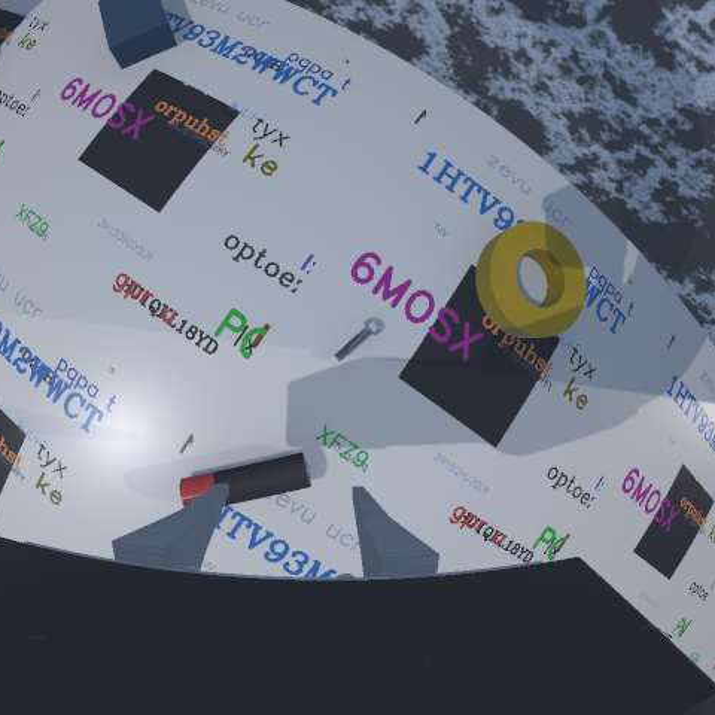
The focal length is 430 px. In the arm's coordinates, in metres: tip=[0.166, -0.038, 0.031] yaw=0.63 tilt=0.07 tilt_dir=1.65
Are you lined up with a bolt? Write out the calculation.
Bolt: at (358, 338)
Going straight down, the gripper lands at: (291, 468)
Offset right in the image ≈ 0.032 m
Offset up in the image ≈ 0.064 m
Image right, in the arm's axes = (cos(yaw), sin(yaw)) = (cos(0.63), sin(0.63)) = (0.808, 0.589)
Image up, in the arm's axes = (-sin(yaw), cos(yaw)) = (-0.589, 0.808)
Move = offset right × image right + offset up × image up = 0.032 × (0.808, 0.589) + 0.064 × (-0.589, 0.808) = (-0.012, 0.071) m
Target = tip + move = (0.166, -0.038) + (-0.012, 0.071) = (0.154, 0.033) m
Length of the move = √((-0.012)² + 0.071²) = 0.072 m
Lined up (within 0.02 m)? 0.072 ≥ 0.02, so no
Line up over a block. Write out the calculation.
Block: at (136, 29)
Going straight down, the gripper lands at: (291, 468)
Offset right in the image ≈ -0.101 m
Offset up in the image ≈ 0.250 m
Image right, in the arm's axes = (cos(yaw), sin(yaw)) = (cos(0.63), sin(0.63)) = (0.808, 0.589)
Image up, in the arm's axes = (-sin(yaw), cos(yaw)) = (-0.589, 0.808)
Move = offset right × image right + offset up × image up = -0.101 × (0.808, 0.589) + 0.250 × (-0.589, 0.808) = (-0.229, 0.143) m
Target = tip + move = (0.166, -0.038) + (-0.229, 0.143) = (-0.063, 0.105) m
Length of the move = √((-0.229)² + 0.143²) = 0.270 m
Lined up to begin with (within 0.02 m)? 0.270 ≥ 0.02, so no
